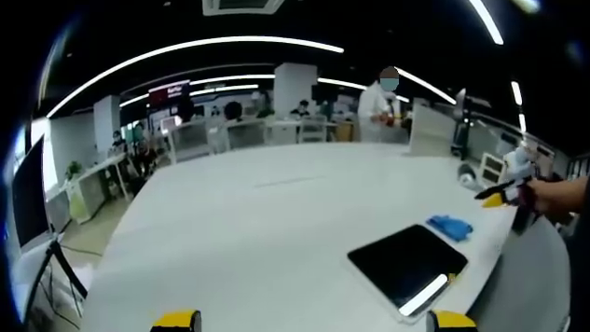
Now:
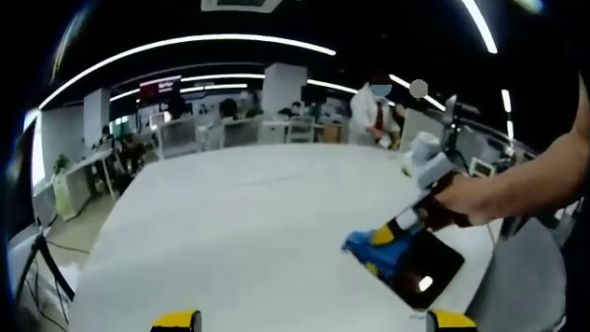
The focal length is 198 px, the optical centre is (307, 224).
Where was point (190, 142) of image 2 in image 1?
[202, 144]
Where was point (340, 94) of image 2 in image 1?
[352, 91]
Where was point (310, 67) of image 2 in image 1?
[320, 66]
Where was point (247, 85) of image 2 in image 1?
[258, 85]
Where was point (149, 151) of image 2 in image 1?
[160, 155]
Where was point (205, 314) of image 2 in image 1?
[205, 315]
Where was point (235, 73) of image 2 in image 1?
[244, 74]
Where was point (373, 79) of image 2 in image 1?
[382, 76]
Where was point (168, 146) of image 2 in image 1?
[180, 149]
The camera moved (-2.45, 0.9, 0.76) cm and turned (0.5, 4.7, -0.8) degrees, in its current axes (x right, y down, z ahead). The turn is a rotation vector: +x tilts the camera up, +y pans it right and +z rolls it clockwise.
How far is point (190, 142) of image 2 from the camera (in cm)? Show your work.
Match in image 1: (202, 144)
Lens distortion: too large to triangulate
Estimated depth: about 167.7 cm
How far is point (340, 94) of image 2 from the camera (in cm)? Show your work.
Match in image 1: (352, 91)
Lens distortion: too large to triangulate
Estimated depth: about 403.0 cm
